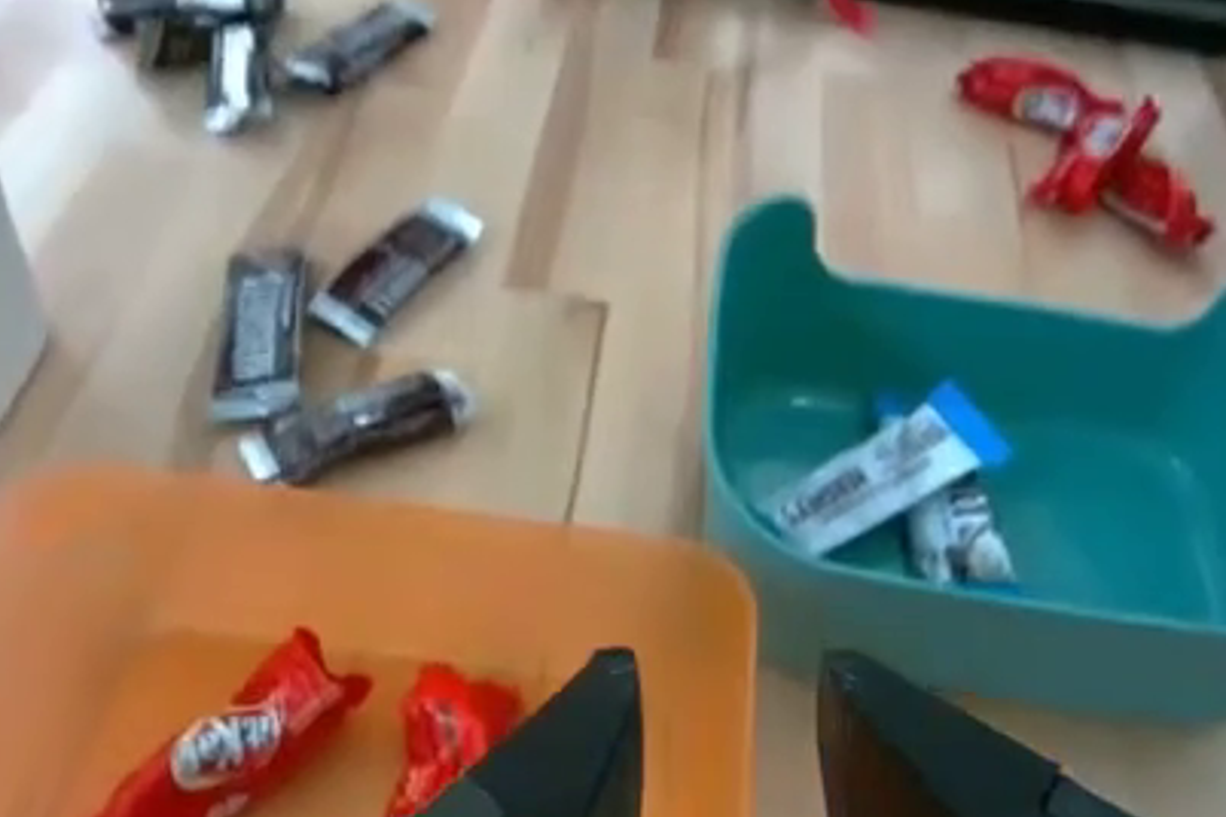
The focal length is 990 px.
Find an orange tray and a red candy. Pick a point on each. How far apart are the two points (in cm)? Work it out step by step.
Orange tray: at (129, 580), depth ≈ 27.0 cm
Red candy: at (230, 757), depth ≈ 24.4 cm
Offset in the image plane ≈ 5.7 cm
Depth offset = 27.0 - 24.4 = 2.6 cm
Straight-line distance = √(offset in the image plane² + depth offset²) = √(5.7² + 2.6²) = 6.3 cm
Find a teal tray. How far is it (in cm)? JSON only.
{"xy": [1206, 599], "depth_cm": 33.1}
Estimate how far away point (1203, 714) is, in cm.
28.7
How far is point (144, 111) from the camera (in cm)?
42.8
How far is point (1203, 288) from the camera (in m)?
0.44
